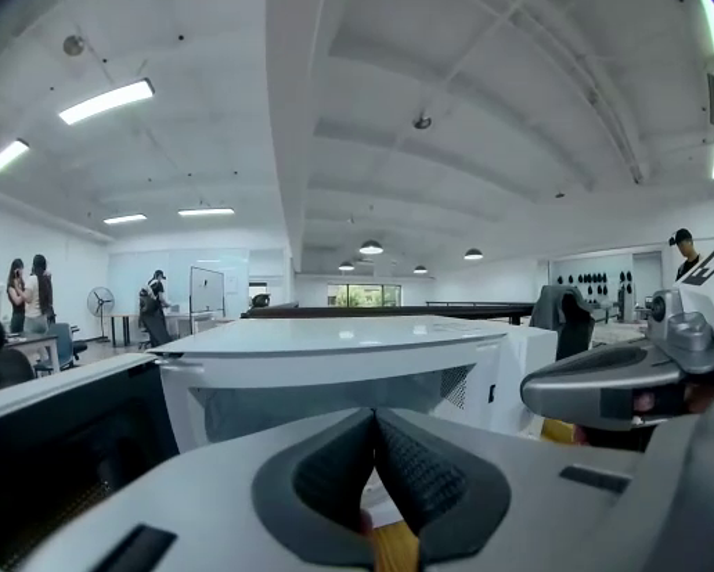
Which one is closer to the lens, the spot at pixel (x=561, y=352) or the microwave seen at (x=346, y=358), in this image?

The microwave seen at (x=346, y=358).

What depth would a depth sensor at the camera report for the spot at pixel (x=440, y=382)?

0.27 meters.

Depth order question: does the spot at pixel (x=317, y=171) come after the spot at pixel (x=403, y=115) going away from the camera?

Yep.

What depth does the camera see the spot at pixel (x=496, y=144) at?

2.96 meters.

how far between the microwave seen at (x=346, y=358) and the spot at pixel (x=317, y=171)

4.58 meters.

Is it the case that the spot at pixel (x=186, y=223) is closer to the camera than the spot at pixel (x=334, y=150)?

Nope.

